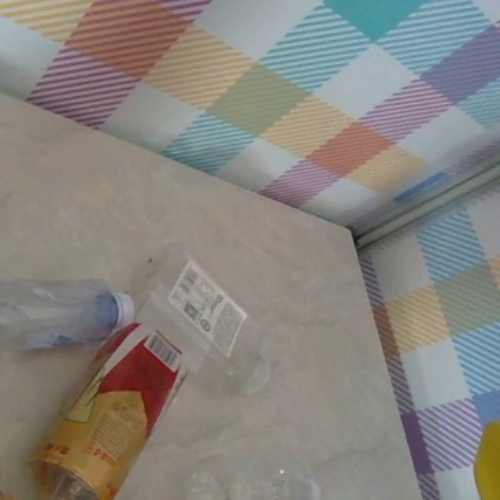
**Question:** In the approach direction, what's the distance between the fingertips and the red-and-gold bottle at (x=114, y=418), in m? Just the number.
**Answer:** 0.229

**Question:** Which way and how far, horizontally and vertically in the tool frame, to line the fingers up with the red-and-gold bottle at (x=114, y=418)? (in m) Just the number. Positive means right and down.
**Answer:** -0.064, 0.210

